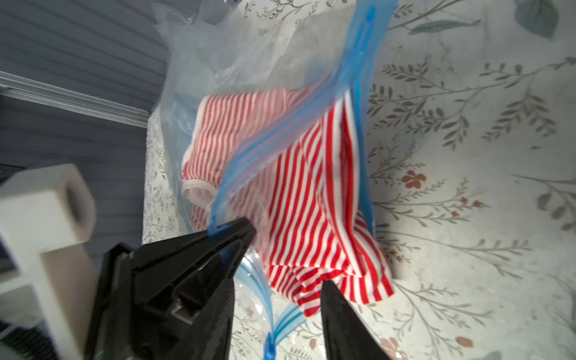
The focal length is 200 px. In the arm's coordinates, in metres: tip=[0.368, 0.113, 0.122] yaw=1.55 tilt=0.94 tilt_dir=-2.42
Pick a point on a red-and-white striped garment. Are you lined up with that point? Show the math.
Red-and-white striped garment: pixel (322, 245)
Going straight down, the gripper lands at: (347, 265)
Gap right in the picture ≈ -0.018 m
Gap up in the picture ≈ 0.012 m
Picture right, in the arm's axes = (cos(yaw), sin(yaw)) = (cos(1.55), sin(1.55)) = (0.021, 1.000)
Picture up, in the arm's axes = (-sin(yaw), cos(yaw)) = (-1.000, 0.021)
Move = gap right × picture right + gap up × picture up = -0.018 × (0.021, 1.000) + 0.012 × (-1.000, 0.021) = (-0.012, -0.018) m
Goal = tip + move = (0.368, 0.113) + (-0.012, -0.018) = (0.356, 0.095) m
Length of the move = √((-0.012)² + (-0.018)²) = 0.022 m
Lined up (within 0.02 m)? 0.022 ≥ 0.02, so no
